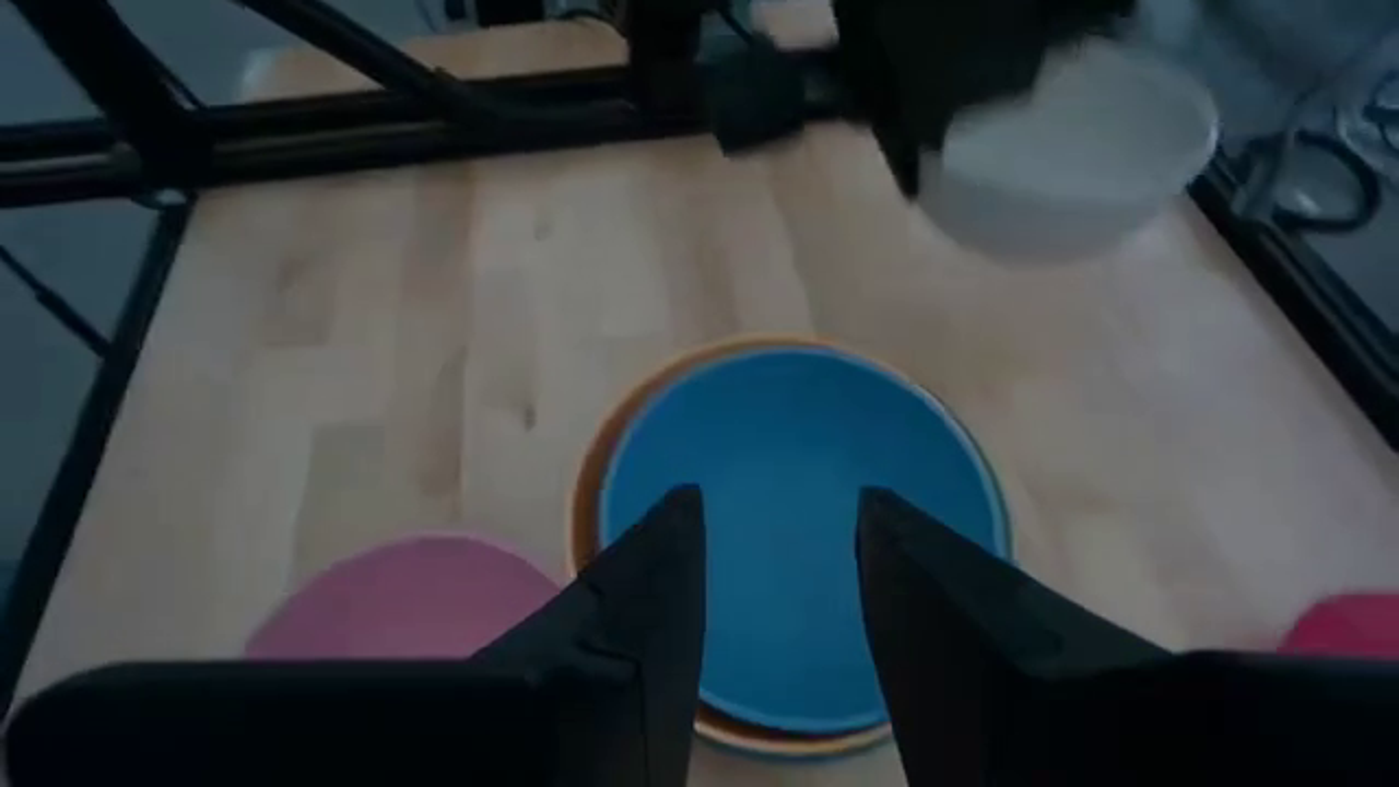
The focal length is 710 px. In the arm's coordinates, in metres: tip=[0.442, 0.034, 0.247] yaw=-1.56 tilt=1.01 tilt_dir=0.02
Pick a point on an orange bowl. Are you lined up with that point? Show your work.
Orange bowl: pixel (722, 729)
Spot straight below the gripper: (747, 740)
Offset right in the picture ≈ -0.009 m
Offset up in the picture ≈ 0.004 m
Picture right, in the arm's axes = (cos(yaw), sin(yaw)) = (cos(-1.56), sin(-1.56)) = (0.011, -1.000)
Picture up, in the arm's axes = (-sin(yaw), cos(yaw)) = (1.000, 0.011)
Move = offset right * picture right + offset up * picture up = -0.009 * (0.011, -1.000) + 0.004 * (1.000, 0.011) = (0.004, 0.009) m
Target = tip + move = (0.442, 0.034) + (0.004, 0.009) = (0.446, 0.043) m
Distance to move = sqrt(0.004^2 + 0.009^2) = 0.010 m
Lined up (within 0.02 m)? 0.010 < 0.02, so yes
